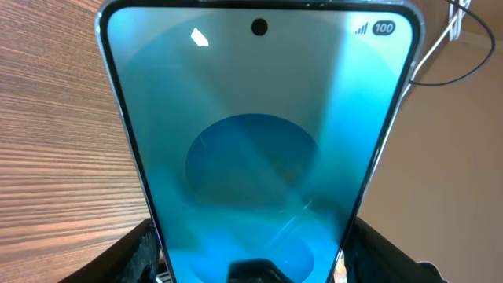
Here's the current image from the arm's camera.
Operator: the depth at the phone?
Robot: 6.6 centimeters.
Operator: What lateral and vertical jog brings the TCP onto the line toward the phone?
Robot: Right 0.3 centimeters, up 5.7 centimeters.
